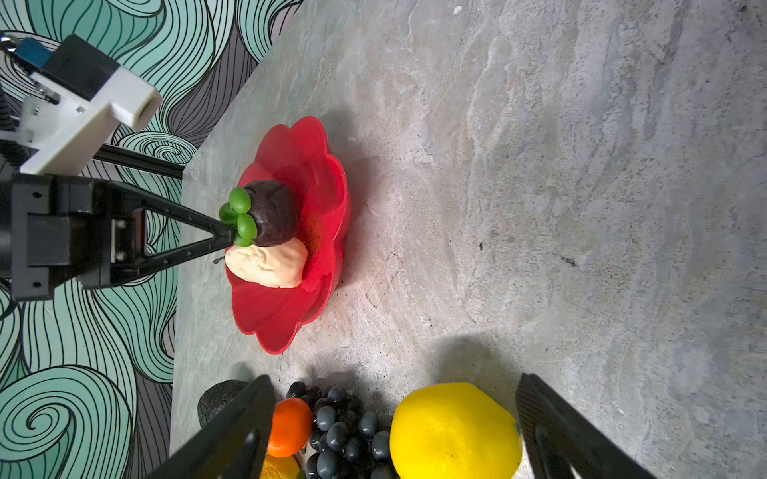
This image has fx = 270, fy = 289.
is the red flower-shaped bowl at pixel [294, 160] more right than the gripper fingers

Nope.

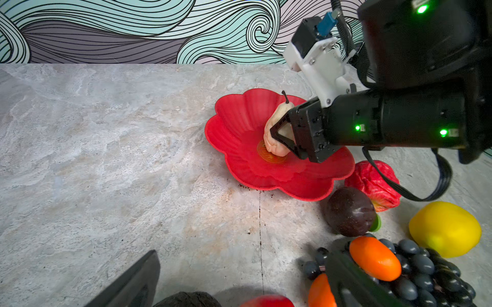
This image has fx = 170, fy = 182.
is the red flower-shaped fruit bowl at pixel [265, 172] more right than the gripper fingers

Yep.

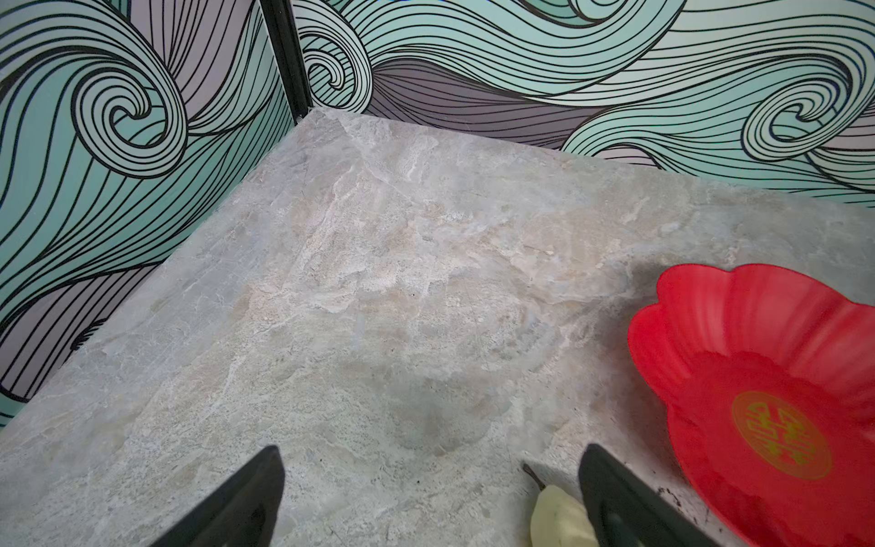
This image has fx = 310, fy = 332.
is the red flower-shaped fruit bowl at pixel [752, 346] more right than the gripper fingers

Yep.

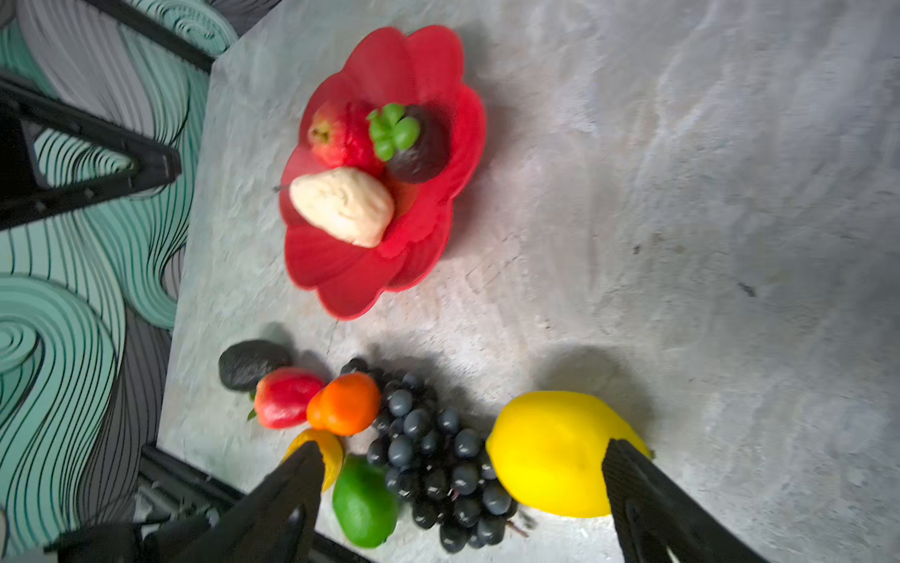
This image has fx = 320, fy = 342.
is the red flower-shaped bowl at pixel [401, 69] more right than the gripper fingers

Nope.

